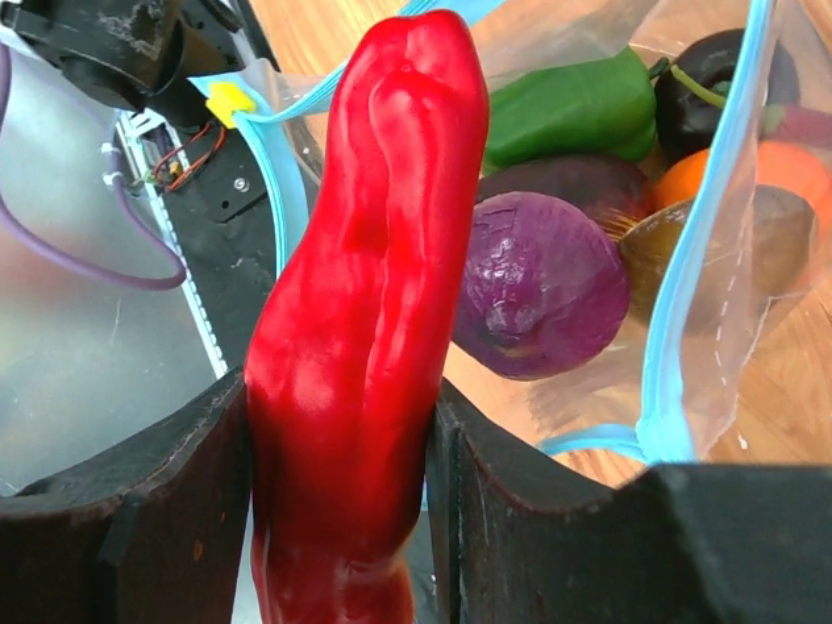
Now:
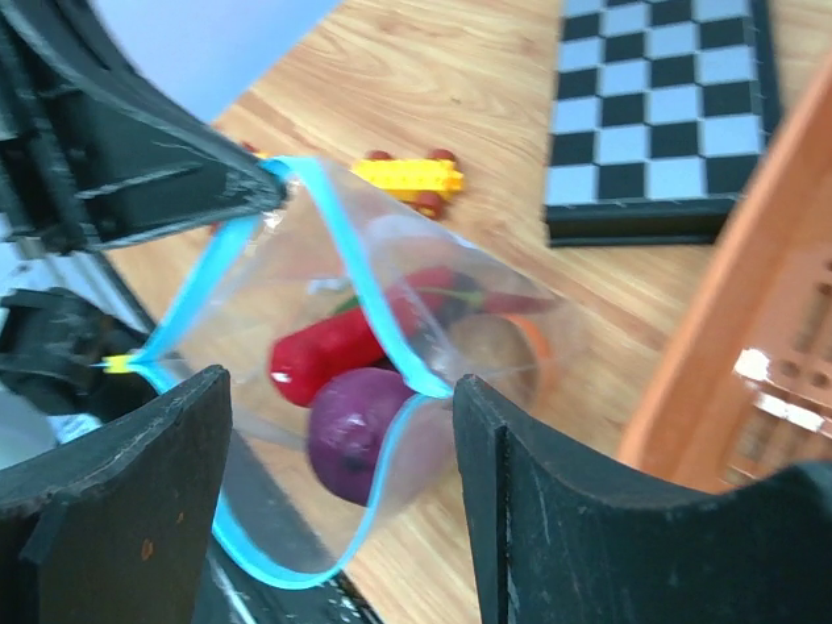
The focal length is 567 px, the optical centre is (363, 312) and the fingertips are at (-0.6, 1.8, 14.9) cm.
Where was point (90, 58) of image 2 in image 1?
out of view
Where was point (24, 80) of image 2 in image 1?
out of view
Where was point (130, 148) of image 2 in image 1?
out of view
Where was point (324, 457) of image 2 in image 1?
[467, 316]
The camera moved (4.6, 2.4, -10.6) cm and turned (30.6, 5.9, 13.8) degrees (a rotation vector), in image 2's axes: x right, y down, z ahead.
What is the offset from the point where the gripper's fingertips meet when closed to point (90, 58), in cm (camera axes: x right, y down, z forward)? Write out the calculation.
Same point in image 1: out of view, so can't triangulate
Depth ~ 21.1 cm
Right of the camera ~ -10.3 cm
Down from the camera ~ -9.6 cm
Offset = (right, down, depth) - fingertips = (-10.3, -9.6, 21.1) - (-0.6, 1.8, 14.9) = (-9.7, -11.4, 6.2) cm
Between the fingers? no
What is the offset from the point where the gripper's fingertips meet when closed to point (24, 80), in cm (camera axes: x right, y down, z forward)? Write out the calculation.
Same point in image 1: out of view, so can't triangulate
Depth ~ 20.1 cm
Right of the camera ~ -12.2 cm
Down from the camera ~ -8.3 cm
Offset = (right, down, depth) - fingertips = (-12.2, -8.3, 20.1) - (-0.6, 1.8, 14.9) = (-11.6, -10.1, 5.2) cm
Between the fingers? no
